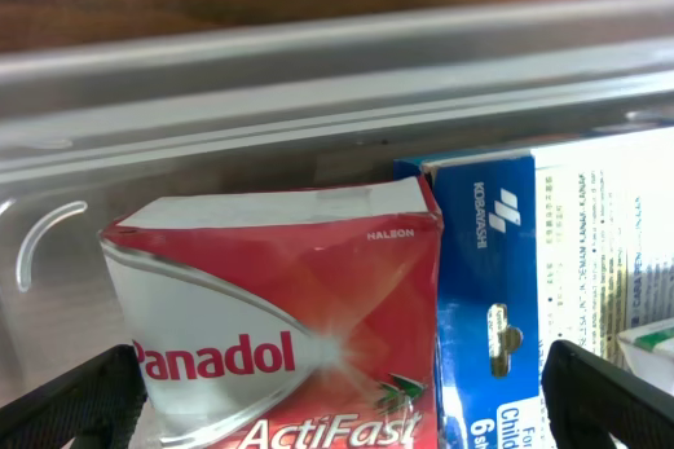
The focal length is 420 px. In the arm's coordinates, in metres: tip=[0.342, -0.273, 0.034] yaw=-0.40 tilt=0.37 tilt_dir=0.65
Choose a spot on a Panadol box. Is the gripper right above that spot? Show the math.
Panadol box: at (281, 308)
Where the gripper would land: (328, 365)
Gap right in the image ≈ -0.011 m
Gap up in the image ≈ 0.021 m
Image right, in the arm's axes = (cos(yaw), sin(yaw)) = (cos(-0.40), sin(-0.40)) = (0.921, -0.389)
Image up, in the arm's axes = (-sin(yaw), cos(yaw)) = (0.389, 0.921)
Move = gap right × image right + gap up × image up = -0.011 × (0.921, -0.389) + 0.021 × (0.389, 0.921) = (-0.002, 0.024) m
Goal = tip + move = (0.342, -0.273) + (-0.002, 0.024) = (0.340, -0.249) m
Length of the move = √((-0.002)² + 0.024²) = 0.024 m
Lined up (within 0.02 m)? 0.024 ≥ 0.02, so no
